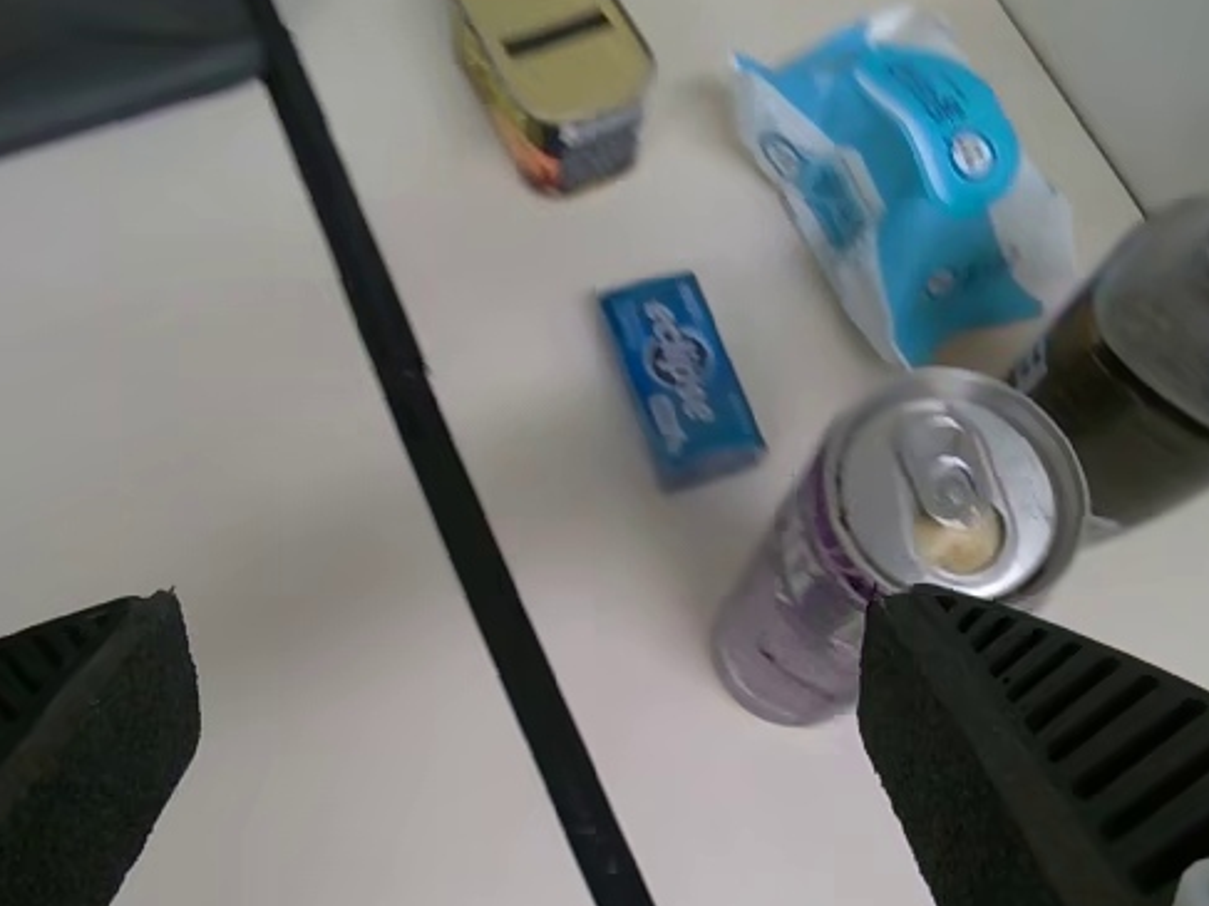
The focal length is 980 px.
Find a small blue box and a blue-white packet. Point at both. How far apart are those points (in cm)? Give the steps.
Small blue box: pixel (686, 393), depth ≈ 35.3 cm
Blue-white packet: pixel (934, 227), depth ≈ 33.6 cm
Gap in the image plane ≈ 10.1 cm
Depth gap = 35.3 - 33.6 = 1.7 cm
Distance = √(gap in the image plane² + depth gap²) = √(10.1² + 1.7²) = 10.2 cm
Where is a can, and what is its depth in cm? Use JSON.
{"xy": [947, 482], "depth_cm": 20.4}
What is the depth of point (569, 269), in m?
0.389
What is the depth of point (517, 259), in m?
0.389
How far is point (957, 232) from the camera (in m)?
0.338
